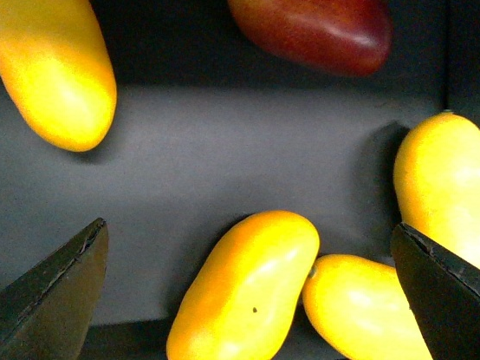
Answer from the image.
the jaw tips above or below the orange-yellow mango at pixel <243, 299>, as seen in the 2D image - above
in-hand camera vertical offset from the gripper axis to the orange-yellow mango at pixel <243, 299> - down: 3.3 inches
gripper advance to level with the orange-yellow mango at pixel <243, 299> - 1.6 inches
